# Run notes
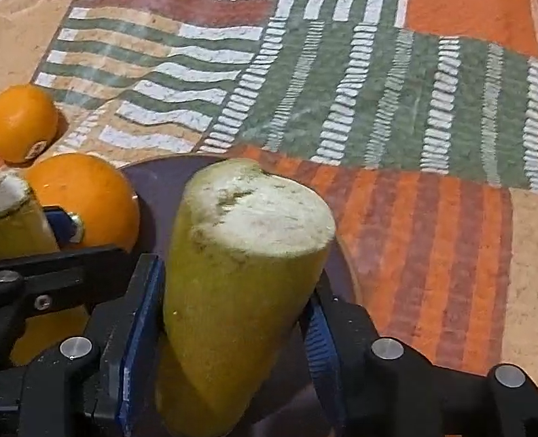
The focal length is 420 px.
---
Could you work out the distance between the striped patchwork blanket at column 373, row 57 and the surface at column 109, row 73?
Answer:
roughly 21.2 centimetres
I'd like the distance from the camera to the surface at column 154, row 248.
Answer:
Looks like 20.8 centimetres.
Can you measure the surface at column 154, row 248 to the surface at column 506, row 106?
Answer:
I'd say 24.5 centimetres.
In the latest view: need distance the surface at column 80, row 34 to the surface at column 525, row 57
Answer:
37.2 centimetres or so.
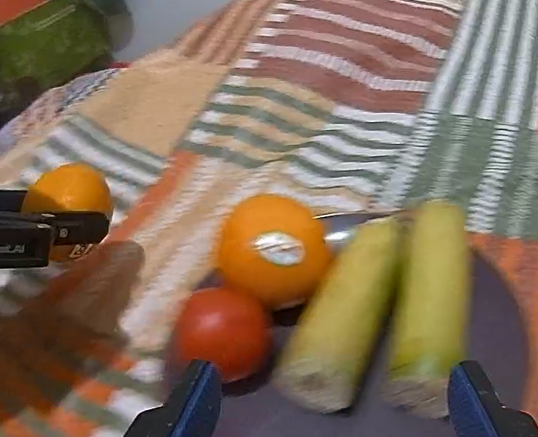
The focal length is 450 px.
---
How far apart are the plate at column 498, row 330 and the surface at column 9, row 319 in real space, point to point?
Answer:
Roughly 30.7 centimetres in a straight line.
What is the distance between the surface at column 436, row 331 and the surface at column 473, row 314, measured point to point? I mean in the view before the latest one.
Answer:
Roughly 2.0 centimetres in a straight line.
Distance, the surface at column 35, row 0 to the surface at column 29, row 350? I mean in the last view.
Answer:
Close to 141.4 centimetres.
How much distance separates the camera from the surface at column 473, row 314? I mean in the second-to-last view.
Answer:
Roughly 17.3 centimetres from the viewpoint.
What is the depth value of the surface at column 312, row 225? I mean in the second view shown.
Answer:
The surface at column 312, row 225 sits about 24.1 centimetres away.
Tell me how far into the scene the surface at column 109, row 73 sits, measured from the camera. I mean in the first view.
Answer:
Roughly 31.5 centimetres.
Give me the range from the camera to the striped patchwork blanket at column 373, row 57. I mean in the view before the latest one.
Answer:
Maybe 27.4 centimetres.
